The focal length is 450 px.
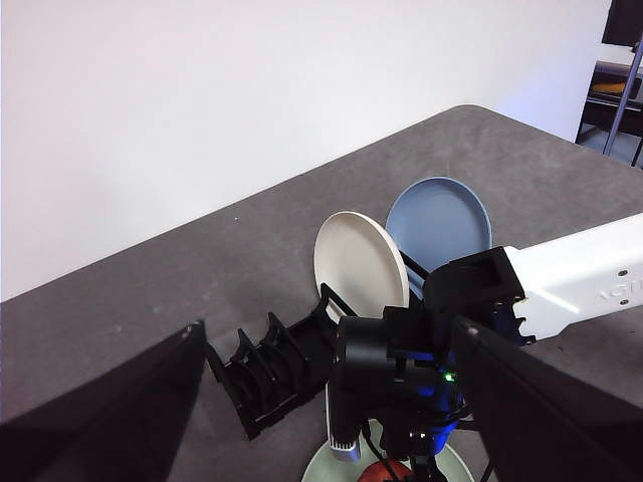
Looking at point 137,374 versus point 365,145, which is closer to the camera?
point 137,374

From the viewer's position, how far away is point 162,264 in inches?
34.08

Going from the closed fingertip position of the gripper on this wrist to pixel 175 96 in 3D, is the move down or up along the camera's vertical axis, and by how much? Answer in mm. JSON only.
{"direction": "up", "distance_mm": 283}

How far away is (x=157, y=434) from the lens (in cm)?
10.0

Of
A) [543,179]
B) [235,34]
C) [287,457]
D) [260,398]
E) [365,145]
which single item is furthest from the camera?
[365,145]

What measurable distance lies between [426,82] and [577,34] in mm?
593

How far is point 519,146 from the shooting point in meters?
1.065

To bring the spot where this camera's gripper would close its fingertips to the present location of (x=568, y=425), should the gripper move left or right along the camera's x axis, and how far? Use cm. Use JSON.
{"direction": "right", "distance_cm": 4.2}

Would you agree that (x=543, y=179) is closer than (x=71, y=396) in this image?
No

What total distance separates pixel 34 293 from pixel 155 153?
1.105 ft

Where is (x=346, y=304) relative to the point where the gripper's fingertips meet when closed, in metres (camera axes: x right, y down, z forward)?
(0.025, 0.064, 0.522)

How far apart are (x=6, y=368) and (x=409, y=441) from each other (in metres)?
0.664

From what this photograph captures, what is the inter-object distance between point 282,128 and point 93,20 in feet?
1.295

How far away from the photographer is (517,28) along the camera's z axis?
3.953 ft

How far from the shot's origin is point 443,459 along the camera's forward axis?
0.545 m

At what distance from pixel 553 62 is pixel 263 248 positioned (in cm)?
108.9

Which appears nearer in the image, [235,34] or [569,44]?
[235,34]

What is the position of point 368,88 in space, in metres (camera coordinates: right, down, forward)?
(0.090, -0.351, 1.047)

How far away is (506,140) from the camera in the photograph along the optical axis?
1.091 meters

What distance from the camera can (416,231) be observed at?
0.745m

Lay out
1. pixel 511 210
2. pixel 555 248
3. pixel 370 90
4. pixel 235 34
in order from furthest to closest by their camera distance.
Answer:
pixel 370 90
pixel 511 210
pixel 235 34
pixel 555 248

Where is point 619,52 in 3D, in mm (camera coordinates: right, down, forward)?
(1080, -705, 1699)

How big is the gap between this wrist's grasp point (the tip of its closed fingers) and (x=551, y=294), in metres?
0.255

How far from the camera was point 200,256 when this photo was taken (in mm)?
874

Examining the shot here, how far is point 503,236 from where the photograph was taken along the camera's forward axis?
0.838 metres

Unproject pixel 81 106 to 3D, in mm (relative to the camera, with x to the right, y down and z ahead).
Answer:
(-395, -216, 734)

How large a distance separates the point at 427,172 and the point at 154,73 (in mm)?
585
